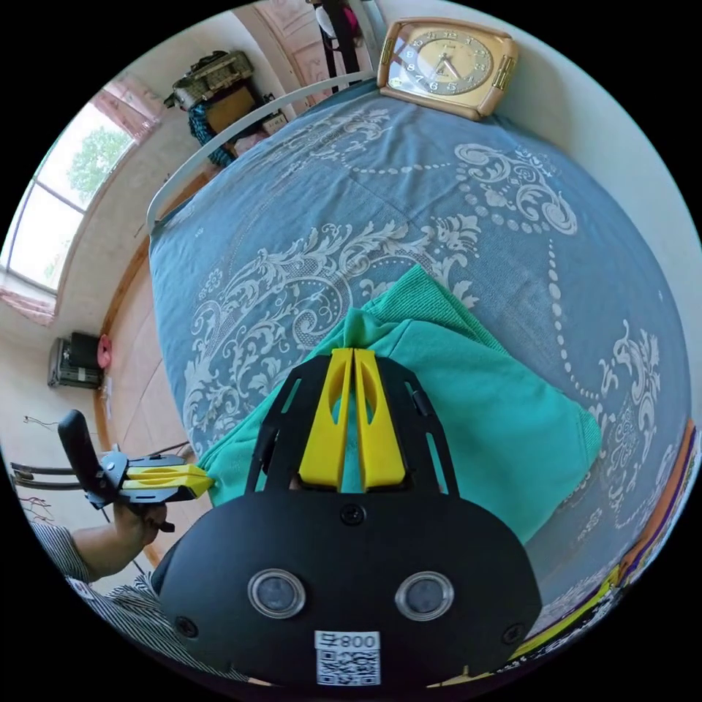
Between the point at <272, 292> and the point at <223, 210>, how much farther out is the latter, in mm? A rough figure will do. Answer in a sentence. It's 88 millimeters farther away.
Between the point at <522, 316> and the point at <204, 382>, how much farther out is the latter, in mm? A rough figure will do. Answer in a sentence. It's 95 millimeters farther away.
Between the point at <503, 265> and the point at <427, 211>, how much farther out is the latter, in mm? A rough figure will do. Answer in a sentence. It's 39 millimeters farther away.
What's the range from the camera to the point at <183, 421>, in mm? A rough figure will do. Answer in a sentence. I'd say 322 millimeters.
